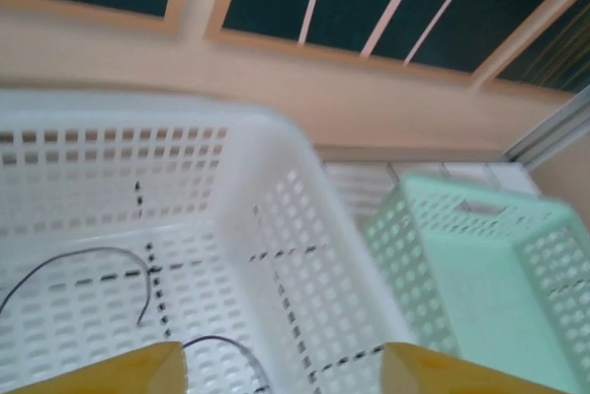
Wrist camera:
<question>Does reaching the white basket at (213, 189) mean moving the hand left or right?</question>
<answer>left</answer>
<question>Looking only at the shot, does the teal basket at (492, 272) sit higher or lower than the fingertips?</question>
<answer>higher</answer>
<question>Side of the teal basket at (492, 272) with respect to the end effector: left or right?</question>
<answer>right</answer>
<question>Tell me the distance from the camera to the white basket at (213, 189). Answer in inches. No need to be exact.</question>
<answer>12</answer>
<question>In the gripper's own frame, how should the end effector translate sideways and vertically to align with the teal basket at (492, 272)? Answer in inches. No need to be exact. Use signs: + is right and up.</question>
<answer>10, -7</answer>
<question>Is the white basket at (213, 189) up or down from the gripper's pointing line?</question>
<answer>down</answer>
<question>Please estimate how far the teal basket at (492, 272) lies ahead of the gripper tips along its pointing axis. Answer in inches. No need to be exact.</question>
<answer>12</answer>
